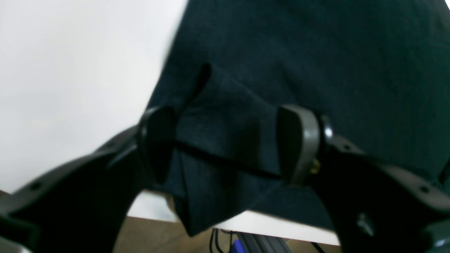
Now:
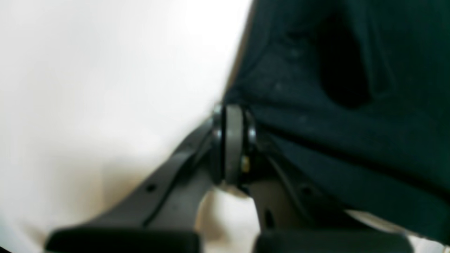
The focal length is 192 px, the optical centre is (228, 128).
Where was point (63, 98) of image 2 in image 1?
out of view
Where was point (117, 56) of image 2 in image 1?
out of view
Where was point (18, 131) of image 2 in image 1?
out of view
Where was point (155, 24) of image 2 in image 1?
out of view
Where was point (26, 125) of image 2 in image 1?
out of view
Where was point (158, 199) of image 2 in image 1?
on the gripper
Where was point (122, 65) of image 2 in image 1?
out of view
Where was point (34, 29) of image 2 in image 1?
out of view
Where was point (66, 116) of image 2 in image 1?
out of view
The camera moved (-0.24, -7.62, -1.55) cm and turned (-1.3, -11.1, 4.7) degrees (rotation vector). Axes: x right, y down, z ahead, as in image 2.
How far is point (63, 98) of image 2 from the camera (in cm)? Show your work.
Same point in image 1: out of view, so can't triangulate
Depth ≈ 12.1 cm
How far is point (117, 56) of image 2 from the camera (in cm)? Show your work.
Same point in image 1: out of view, so can't triangulate
Depth ≈ 11.9 cm
